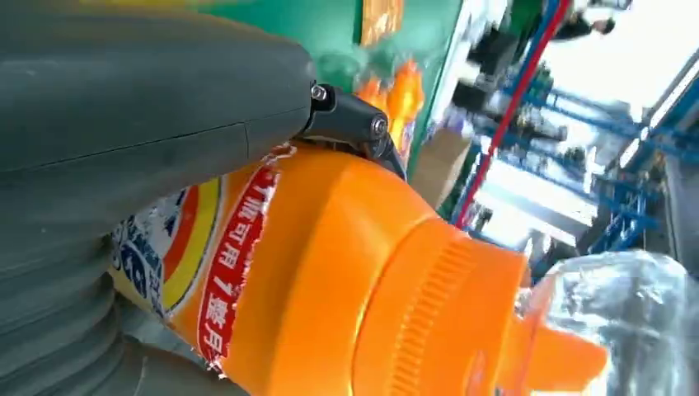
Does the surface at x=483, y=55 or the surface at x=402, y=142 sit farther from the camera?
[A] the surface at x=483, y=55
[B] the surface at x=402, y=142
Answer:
A
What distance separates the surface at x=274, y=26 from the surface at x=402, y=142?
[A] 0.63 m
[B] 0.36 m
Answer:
B
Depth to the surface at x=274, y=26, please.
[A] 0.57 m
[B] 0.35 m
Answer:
B
